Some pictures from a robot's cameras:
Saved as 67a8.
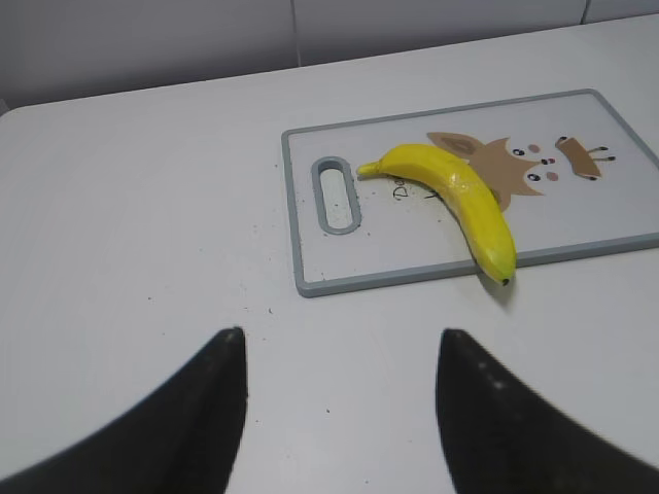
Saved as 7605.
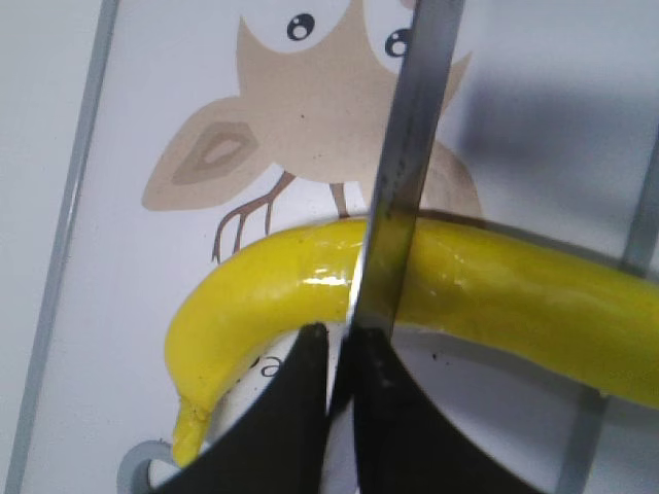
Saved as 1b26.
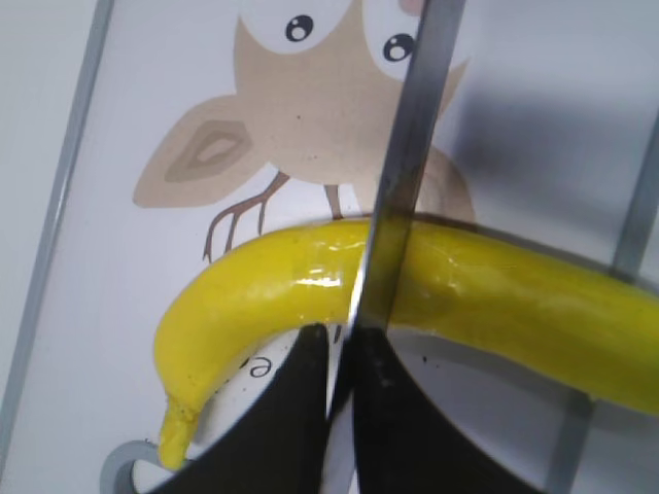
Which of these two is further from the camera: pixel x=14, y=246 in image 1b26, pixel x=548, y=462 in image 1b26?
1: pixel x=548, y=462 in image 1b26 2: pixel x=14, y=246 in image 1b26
2: pixel x=14, y=246 in image 1b26

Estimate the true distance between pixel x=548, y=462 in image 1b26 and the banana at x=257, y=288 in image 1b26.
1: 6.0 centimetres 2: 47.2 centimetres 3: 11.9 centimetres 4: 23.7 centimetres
3: 11.9 centimetres

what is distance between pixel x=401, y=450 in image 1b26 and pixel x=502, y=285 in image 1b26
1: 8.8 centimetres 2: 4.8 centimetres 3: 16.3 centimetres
1: 8.8 centimetres

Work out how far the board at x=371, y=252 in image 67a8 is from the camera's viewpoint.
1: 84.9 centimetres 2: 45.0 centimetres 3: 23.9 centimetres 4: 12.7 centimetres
2: 45.0 centimetres

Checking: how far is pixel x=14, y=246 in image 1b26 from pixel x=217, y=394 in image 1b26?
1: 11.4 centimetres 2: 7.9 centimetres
1: 11.4 centimetres

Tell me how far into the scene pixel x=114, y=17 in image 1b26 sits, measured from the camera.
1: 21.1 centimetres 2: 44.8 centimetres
1: 21.1 centimetres

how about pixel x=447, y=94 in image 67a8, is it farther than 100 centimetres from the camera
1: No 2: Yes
1: No

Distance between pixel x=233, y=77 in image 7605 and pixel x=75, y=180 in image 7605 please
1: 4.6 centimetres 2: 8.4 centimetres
2: 8.4 centimetres

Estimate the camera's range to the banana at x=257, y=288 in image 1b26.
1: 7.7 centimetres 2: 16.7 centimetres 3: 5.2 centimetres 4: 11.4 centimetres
2: 16.7 centimetres

